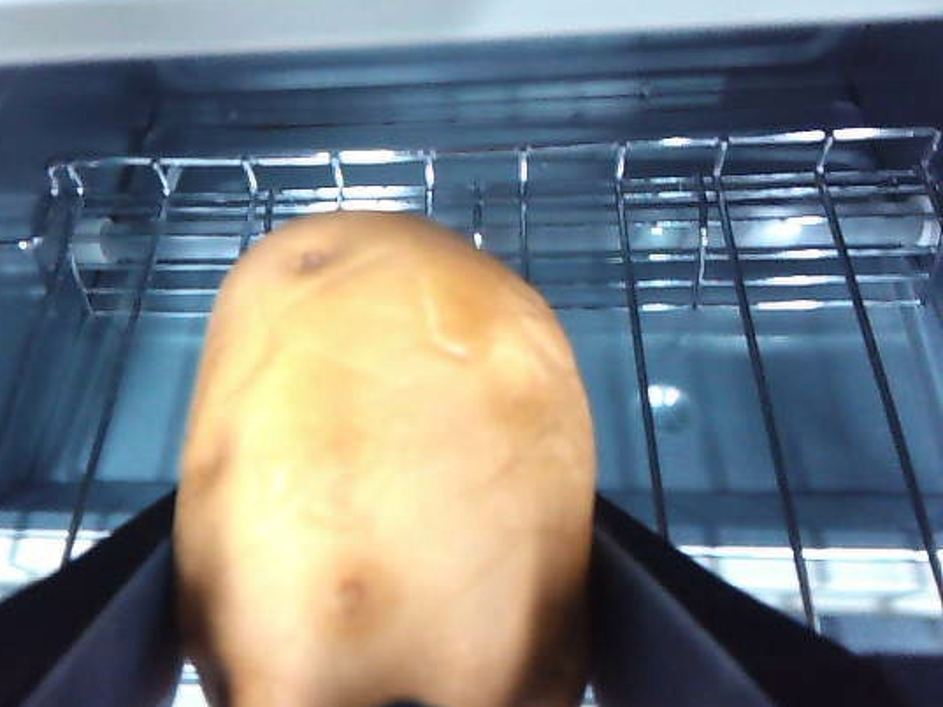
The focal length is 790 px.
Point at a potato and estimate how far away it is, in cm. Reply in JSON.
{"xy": [390, 488], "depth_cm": 8.5}
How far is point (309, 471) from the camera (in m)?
0.08
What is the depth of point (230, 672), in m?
0.09
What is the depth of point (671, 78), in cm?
27.6
